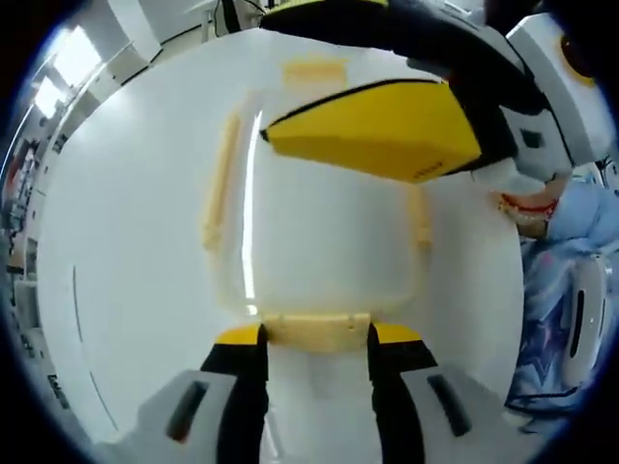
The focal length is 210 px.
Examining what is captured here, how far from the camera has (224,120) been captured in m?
0.163

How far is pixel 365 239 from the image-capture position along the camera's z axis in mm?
133

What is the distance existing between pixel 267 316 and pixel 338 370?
62 millimetres

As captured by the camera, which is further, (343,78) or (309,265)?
(343,78)

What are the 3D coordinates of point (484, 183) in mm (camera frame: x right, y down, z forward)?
(164, -46, 143)

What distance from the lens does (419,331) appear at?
0.384ft

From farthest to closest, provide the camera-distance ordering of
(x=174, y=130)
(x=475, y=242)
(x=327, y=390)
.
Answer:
(x=174, y=130) > (x=475, y=242) > (x=327, y=390)

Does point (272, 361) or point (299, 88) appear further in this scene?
point (299, 88)

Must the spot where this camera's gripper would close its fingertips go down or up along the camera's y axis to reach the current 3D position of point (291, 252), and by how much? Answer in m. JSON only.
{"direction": "up", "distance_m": 0.036}

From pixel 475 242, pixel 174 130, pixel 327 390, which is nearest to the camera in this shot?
pixel 327 390

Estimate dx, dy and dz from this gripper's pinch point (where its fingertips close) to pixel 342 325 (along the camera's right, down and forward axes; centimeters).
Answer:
(1.8, 0.2, -2.0)

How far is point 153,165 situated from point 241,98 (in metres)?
0.116

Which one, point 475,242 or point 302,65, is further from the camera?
point 302,65

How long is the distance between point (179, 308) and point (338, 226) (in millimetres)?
136

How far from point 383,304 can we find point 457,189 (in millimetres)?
115

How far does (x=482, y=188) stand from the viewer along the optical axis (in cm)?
14.2

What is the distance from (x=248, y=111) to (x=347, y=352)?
0.711 ft

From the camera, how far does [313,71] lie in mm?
179

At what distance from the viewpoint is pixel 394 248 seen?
5.16 inches

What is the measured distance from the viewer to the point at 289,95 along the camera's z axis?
16.8 centimetres

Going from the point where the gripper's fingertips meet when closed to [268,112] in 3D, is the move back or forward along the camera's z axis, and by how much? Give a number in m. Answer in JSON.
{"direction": "forward", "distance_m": 0.038}

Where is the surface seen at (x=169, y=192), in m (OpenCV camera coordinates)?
(-0.129, -0.034, 0.146)

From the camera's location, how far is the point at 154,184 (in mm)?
149

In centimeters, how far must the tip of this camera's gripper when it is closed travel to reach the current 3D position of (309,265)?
2.9

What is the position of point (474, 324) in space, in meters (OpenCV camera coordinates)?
(0.130, 0.076, 0.115)

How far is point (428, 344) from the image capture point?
0.114 meters

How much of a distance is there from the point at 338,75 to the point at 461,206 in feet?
0.598
